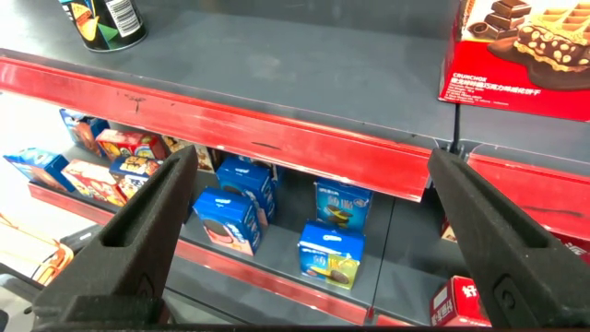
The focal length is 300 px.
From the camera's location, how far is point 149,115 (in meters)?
0.285

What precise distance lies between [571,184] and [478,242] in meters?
0.143

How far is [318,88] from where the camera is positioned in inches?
10.04

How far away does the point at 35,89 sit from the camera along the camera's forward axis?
330 millimetres

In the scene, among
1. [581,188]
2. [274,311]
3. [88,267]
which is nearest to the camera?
[88,267]

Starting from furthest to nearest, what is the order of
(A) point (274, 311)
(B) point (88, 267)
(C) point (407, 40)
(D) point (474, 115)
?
(A) point (274, 311) → (C) point (407, 40) → (D) point (474, 115) → (B) point (88, 267)

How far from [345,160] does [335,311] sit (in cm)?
46.7

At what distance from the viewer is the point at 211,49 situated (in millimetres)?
313

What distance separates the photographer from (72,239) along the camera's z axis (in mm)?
762

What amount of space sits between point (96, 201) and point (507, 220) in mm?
808

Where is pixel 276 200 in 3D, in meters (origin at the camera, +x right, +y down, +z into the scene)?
(-0.039, 0.077, 0.669)

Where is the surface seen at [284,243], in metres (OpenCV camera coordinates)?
(-0.019, 0.159, 0.623)

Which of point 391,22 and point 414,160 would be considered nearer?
point 414,160

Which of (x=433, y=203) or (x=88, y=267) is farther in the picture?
(x=433, y=203)

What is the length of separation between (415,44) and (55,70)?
36.5cm

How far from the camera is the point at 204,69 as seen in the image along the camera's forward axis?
28.6 centimetres

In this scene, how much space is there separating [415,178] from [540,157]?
0.074 metres

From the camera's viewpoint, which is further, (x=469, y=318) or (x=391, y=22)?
(x=469, y=318)

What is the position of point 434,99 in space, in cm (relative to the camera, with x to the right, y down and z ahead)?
(11.0, -5.2, 23.4)

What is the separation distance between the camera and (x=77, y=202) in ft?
2.327

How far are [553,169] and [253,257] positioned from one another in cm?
52.1

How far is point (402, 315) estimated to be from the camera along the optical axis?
52.8cm

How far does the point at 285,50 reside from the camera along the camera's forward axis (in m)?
0.301
